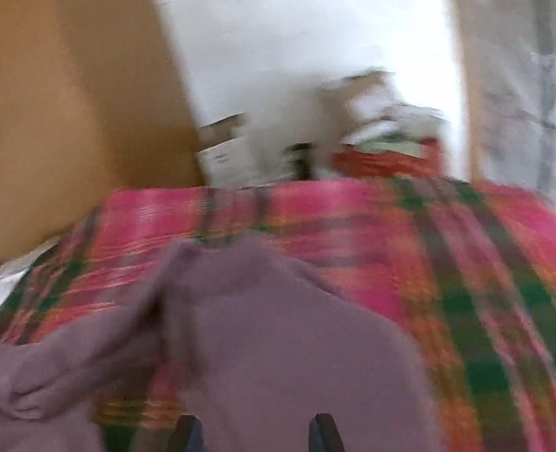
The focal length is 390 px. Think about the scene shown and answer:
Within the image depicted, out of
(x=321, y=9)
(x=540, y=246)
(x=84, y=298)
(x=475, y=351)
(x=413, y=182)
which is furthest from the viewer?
(x=321, y=9)

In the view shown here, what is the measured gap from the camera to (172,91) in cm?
125.6

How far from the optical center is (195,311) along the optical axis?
0.290 metres

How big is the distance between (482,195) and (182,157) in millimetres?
1028

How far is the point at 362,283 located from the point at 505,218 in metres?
0.210

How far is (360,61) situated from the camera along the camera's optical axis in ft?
3.951

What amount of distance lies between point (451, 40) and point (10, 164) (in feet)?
4.653

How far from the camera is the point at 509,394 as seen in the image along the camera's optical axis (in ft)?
0.702

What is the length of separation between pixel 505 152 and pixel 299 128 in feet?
2.956

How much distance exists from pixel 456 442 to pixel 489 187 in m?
0.384

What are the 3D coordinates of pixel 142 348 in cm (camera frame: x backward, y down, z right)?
(-28.3, 9.4, -10.8)

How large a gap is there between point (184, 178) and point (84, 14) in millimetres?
651

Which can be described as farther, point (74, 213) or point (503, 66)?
point (503, 66)

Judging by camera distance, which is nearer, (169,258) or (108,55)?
(169,258)

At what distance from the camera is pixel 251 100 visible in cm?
136.8

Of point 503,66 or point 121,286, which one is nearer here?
point 121,286

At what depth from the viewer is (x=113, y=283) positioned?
0.462 meters

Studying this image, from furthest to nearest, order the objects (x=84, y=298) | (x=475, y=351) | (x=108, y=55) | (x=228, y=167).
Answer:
1. (x=228, y=167)
2. (x=108, y=55)
3. (x=84, y=298)
4. (x=475, y=351)

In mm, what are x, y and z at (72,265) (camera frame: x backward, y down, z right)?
(-520, 45, -305)

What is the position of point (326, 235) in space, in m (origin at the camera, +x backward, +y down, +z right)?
(-0.441, 0.010, 0.055)

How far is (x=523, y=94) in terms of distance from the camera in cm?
131.8

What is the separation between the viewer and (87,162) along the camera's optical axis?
3.079ft

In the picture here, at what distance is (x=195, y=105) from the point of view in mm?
1408
